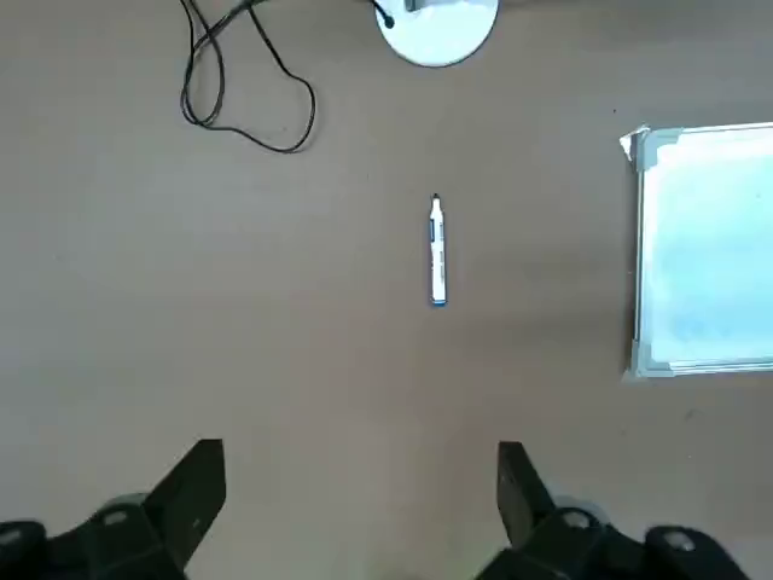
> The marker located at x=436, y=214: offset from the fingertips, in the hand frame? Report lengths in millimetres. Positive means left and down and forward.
(-59, -97, 427)
